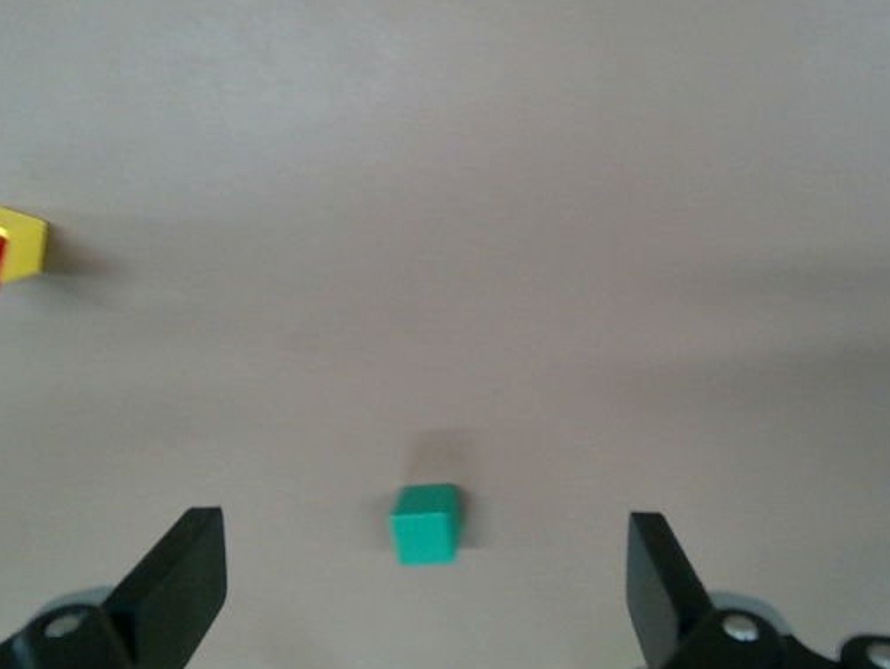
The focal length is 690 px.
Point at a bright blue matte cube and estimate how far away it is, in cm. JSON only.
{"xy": [426, 517], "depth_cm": 57.8}
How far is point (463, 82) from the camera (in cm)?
54.1
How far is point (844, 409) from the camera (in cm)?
56.8
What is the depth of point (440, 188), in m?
0.563
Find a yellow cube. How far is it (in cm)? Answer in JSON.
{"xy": [23, 231], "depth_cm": 58.4}
